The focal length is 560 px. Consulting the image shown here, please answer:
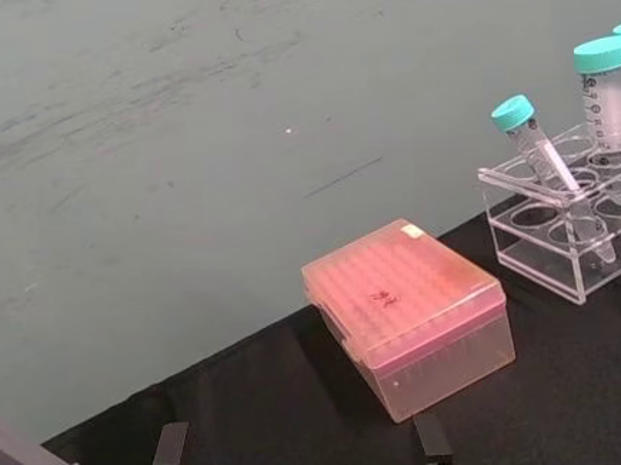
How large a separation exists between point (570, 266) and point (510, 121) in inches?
4.41

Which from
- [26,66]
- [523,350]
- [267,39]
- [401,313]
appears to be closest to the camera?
[401,313]

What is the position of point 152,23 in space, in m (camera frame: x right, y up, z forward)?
(-0.172, 0.227, 0.595)

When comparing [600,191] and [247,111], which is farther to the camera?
[247,111]

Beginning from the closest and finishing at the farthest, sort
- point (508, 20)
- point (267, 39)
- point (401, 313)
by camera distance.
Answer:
point (401, 313), point (267, 39), point (508, 20)

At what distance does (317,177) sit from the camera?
72.1 centimetres

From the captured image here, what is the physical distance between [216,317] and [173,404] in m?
0.343

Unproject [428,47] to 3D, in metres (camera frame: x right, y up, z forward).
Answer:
(0.150, 0.235, 0.716)

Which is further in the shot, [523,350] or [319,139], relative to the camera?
[319,139]

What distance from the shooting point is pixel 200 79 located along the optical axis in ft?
2.071

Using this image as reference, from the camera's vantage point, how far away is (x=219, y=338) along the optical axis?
2.453 ft

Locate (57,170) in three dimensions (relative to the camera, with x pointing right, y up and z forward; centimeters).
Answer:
(-28.2, 6.9, 60.9)

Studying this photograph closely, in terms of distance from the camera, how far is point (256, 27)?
635 millimetres

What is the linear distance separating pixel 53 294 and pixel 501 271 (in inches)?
20.03

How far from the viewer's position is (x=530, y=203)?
42.6 centimetres

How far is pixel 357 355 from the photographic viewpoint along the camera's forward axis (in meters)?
0.300

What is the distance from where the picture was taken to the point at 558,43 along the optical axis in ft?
2.567

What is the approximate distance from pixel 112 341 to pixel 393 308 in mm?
492

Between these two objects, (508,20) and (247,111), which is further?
(508,20)

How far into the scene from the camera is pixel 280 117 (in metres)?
0.678

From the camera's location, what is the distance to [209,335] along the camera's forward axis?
0.741m

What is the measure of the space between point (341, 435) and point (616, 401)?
140mm

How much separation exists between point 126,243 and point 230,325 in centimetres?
18.0
